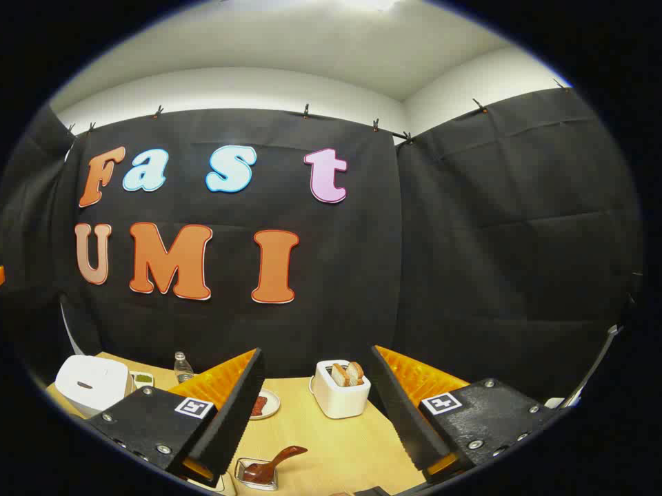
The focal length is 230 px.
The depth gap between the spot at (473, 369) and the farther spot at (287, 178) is 297 millimeters.
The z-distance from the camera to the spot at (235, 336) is 728 millimeters.
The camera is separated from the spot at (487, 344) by 515 millimeters.
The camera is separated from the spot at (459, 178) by 721 millimeters.
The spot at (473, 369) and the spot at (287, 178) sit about 1067 millimeters from each other.
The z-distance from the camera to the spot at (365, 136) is 962 millimeters.
